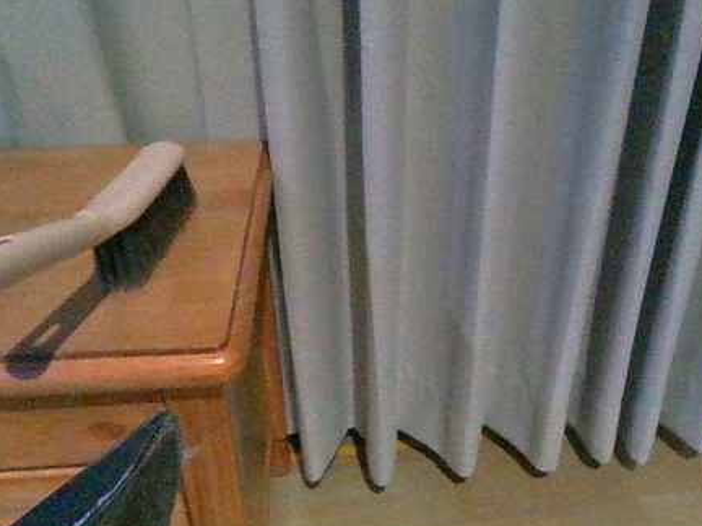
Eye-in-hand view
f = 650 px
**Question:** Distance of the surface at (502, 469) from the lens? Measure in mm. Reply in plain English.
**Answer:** The range from the camera to the surface at (502, 469) is 1027mm.

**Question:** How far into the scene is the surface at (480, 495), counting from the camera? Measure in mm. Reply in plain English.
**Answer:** The range from the camera to the surface at (480, 495) is 986mm.

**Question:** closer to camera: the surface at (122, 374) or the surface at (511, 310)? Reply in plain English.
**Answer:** For the surface at (122, 374) versus the surface at (511, 310), closer to the camera is the surface at (122, 374).

